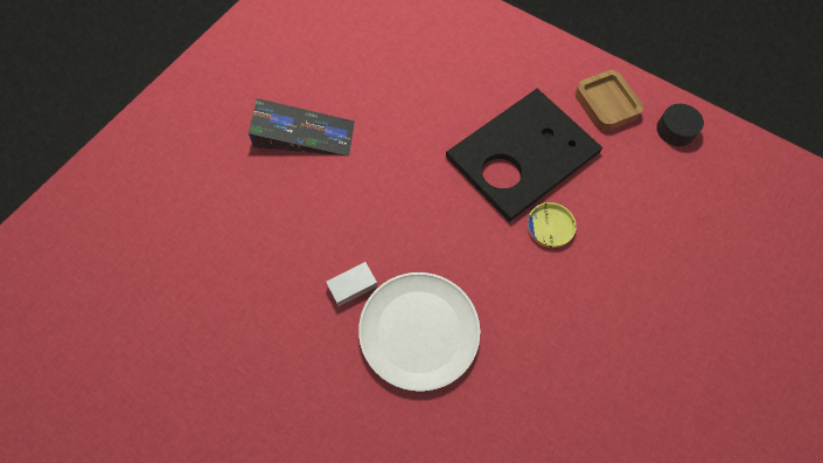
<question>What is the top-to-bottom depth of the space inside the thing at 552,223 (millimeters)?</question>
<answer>7</answer>
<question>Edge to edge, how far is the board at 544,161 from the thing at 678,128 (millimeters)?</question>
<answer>90</answer>
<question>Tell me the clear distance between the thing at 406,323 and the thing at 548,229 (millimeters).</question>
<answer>119</answer>
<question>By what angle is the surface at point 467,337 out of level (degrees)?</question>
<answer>20</answer>
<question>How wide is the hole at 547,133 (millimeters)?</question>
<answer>17</answer>
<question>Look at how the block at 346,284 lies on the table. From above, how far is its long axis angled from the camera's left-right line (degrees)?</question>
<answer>29</answer>
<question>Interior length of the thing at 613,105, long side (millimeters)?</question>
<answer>64</answer>
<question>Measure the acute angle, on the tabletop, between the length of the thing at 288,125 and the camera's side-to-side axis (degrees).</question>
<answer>6</answer>
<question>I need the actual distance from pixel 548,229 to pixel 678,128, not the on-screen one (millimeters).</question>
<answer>234</answer>
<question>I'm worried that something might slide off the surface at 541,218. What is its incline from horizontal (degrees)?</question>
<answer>0</answer>
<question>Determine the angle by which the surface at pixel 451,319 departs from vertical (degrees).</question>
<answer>90</answer>
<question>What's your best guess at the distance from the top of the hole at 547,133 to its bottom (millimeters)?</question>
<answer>8</answer>
